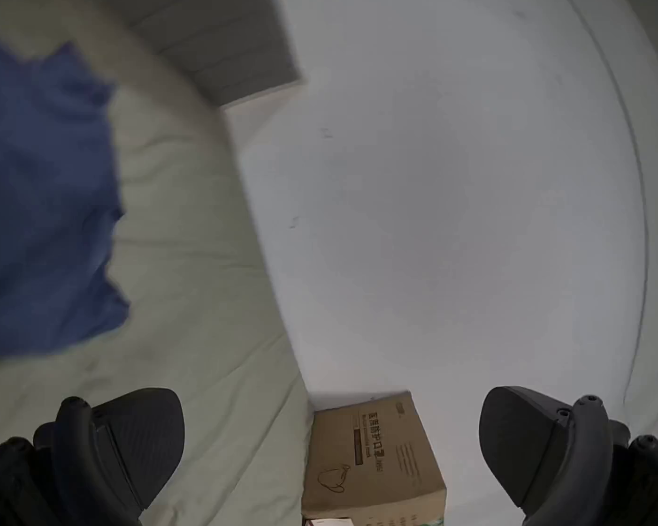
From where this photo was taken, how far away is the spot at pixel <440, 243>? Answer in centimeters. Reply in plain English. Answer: The depth of the spot at pixel <440, 243> is 106.1 centimeters.
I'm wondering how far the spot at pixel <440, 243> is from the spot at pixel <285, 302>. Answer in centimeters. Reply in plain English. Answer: The distance from the spot at pixel <285, 302> to the spot at pixel <440, 243> is 69.9 centimeters.
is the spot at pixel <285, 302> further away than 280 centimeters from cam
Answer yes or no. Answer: No.
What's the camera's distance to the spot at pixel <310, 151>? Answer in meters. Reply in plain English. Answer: Relative to the camera, the spot at pixel <310, 151> sits at a depth of 1.035 meters.
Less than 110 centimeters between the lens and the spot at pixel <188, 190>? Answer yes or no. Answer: Yes.
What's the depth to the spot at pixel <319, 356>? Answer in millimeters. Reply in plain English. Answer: In camera coordinates, the spot at pixel <319, 356> has a depth of 1170 millimeters.
